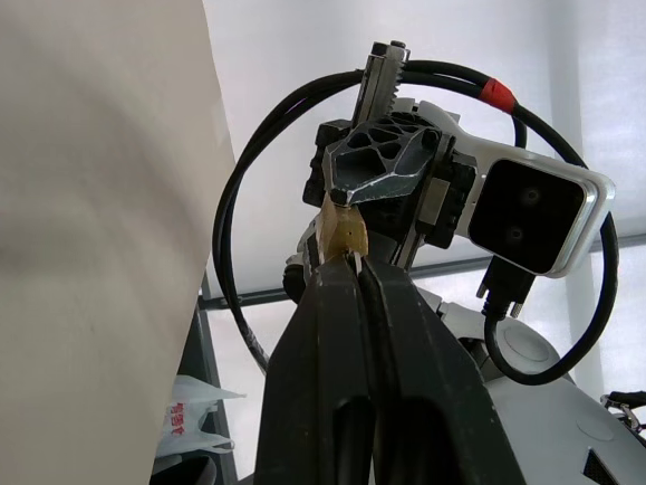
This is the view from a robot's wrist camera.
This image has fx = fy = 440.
Camera-wise, pixel (100, 380) or pixel (474, 155), which is closer?
pixel (474, 155)
Checking: how far is pixel (155, 415) from my camera right now?
264 mm
How far away from the viewer does pixel (38, 288) sit?
170 mm
For this image, is the camera closer to pixel (187, 281) or not, when compared with pixel (434, 341)?
no
How far into the scene is pixel (108, 410), counting from the camera?
209 mm
Measure pixel (108, 410) to pixel (100, 380), straight line.
16 mm
